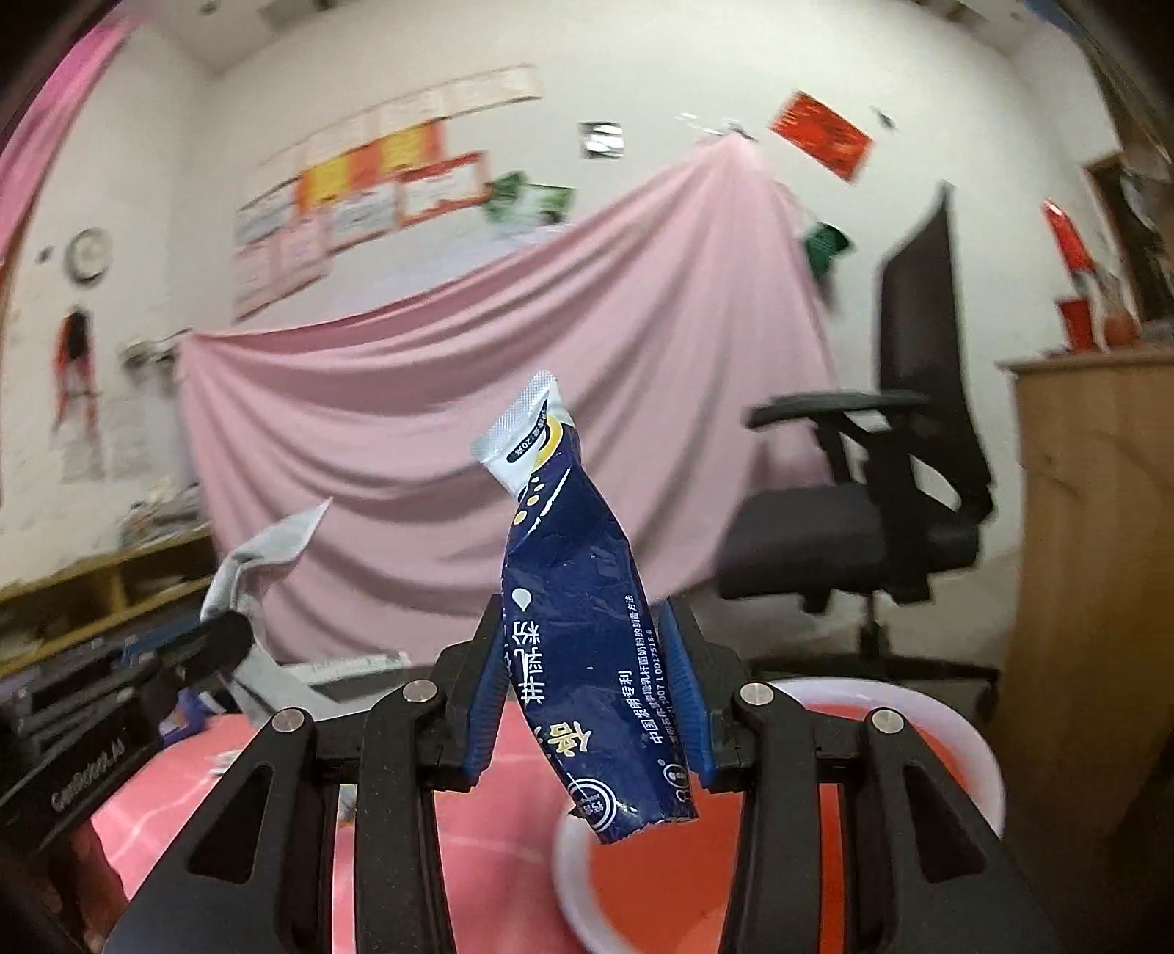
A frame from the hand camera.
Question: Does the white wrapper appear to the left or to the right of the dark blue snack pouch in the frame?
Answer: left

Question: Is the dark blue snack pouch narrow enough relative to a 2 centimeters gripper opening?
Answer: nope

